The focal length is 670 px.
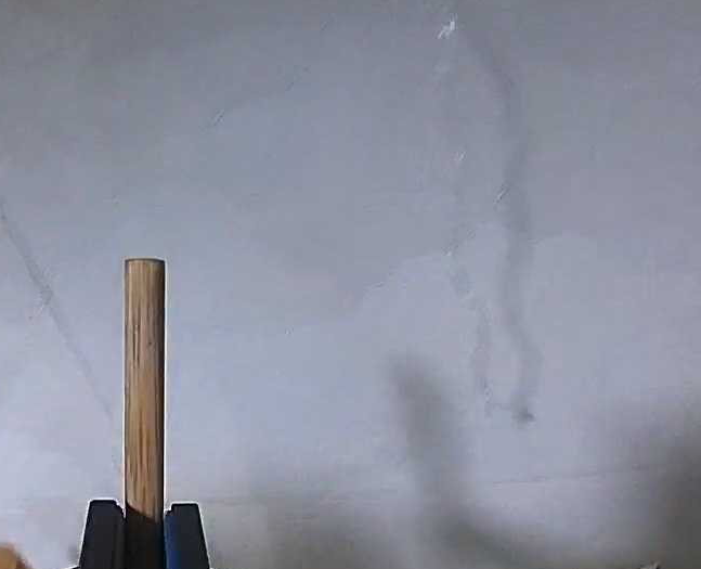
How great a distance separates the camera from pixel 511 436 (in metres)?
0.22

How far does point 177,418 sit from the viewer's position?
0.23 meters

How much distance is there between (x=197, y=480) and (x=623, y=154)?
0.19m

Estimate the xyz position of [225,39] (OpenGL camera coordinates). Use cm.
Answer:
(-2.8, 6.2, -15.9)

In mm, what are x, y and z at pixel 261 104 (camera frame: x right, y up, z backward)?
(-21, 46, -168)

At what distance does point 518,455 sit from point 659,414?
2.09 inches

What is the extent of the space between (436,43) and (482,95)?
0.68 inches

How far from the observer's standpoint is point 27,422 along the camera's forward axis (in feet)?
0.79

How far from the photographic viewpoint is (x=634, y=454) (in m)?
0.22

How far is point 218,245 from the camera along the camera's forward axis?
19.1 centimetres

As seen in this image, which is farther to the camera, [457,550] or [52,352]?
[457,550]

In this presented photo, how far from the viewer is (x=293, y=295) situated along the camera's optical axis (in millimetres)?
199

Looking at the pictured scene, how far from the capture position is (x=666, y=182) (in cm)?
17.0

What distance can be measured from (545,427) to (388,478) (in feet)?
0.20

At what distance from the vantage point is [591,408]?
0.21 m

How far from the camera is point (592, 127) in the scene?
0.17 meters

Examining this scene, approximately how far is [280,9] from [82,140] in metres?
0.07

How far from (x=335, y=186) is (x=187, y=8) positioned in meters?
0.06

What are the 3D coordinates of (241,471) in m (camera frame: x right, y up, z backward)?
(-0.040, -0.070, -0.244)

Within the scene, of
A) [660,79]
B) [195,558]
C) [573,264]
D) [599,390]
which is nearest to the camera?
[195,558]

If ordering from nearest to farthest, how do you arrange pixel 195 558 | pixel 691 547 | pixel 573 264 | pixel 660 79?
pixel 195 558 → pixel 660 79 → pixel 573 264 → pixel 691 547

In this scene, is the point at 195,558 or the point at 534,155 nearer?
the point at 195,558

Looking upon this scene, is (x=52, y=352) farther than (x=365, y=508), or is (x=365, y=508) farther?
(x=365, y=508)
